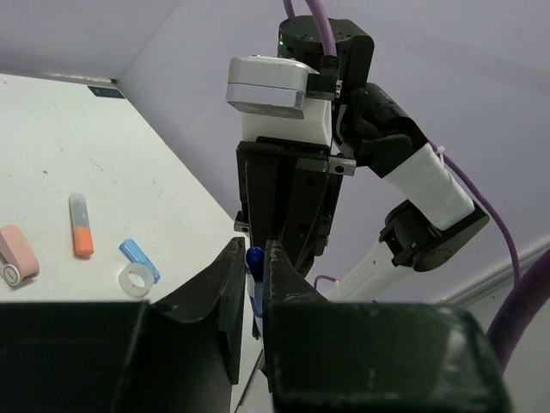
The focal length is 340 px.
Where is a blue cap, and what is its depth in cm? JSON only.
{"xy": [254, 254], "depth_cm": 13.9}
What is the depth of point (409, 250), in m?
0.494
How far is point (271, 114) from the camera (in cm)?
20.5
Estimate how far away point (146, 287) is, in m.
0.535
